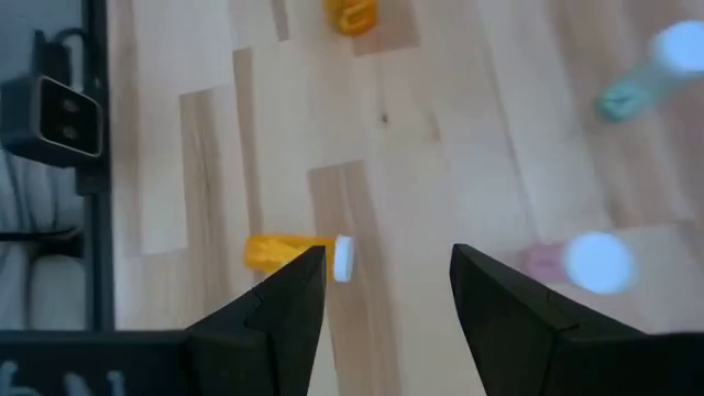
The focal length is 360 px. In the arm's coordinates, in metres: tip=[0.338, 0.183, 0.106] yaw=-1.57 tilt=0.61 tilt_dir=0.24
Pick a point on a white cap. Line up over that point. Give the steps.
White cap: at (597, 257)
Going straight down, the gripper lands at: (404, 271)
Gap right in the image: about 0.084 m
Gap up in the image: about 0.003 m
Image right, in the arm's axes = (cos(yaw), sin(yaw)) = (cos(-1.57), sin(-1.57)) = (0.001, -1.000)
Image up, in the arm's axes = (-sin(yaw), cos(yaw)) = (1.000, 0.001)
Move = gap right * image right + gap up * image up = 0.084 * (0.001, -1.000) + 0.003 * (1.000, 0.001) = (0.003, -0.084) m
Goal = tip + move = (0.338, 0.183) + (0.003, -0.084) = (0.341, 0.099) m
Distance to move = sqrt(0.003^2 + (-0.084)^2) = 0.084 m
Lined up before moving (within 0.02 m)? 0.084 >= 0.02, so no
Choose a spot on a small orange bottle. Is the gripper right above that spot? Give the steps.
Small orange bottle: at (358, 20)
Going straight down, the gripper lands at: (404, 271)
Gap right in the image: about -0.027 m
Gap up in the image: about 0.168 m
Image right, in the arm's axes = (cos(yaw), sin(yaw)) = (cos(-1.57), sin(-1.57)) = (0.001, -1.000)
Image up, in the arm's axes = (-sin(yaw), cos(yaw)) = (1.000, 0.001)
Move = gap right * image right + gap up * image up = -0.027 * (0.001, -1.000) + 0.168 * (1.000, 0.001) = (0.168, 0.027) m
Goal = tip + move = (0.338, 0.183) + (0.168, 0.027) = (0.506, 0.210) m
Distance to move = sqrt(0.168^2 + 0.027^2) = 0.170 m
Lined up (within 0.02 m)? 0.170 >= 0.02, so no
